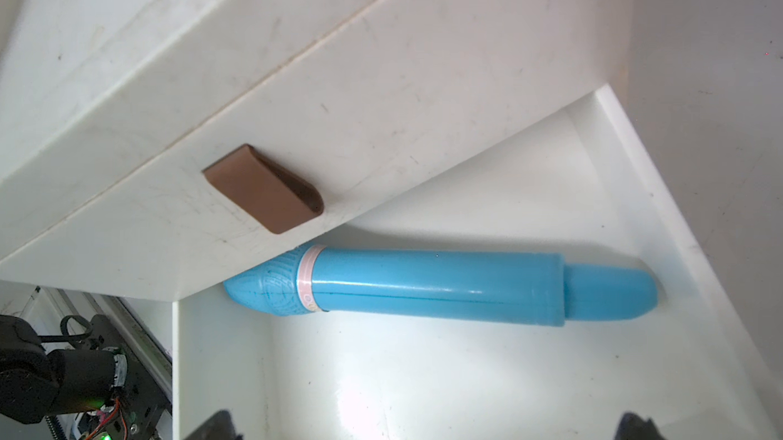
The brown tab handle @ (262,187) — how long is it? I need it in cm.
3.5cm.

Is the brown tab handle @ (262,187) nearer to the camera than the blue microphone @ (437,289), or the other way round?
The brown tab handle.

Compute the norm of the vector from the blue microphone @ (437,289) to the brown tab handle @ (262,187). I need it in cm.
9.5cm.

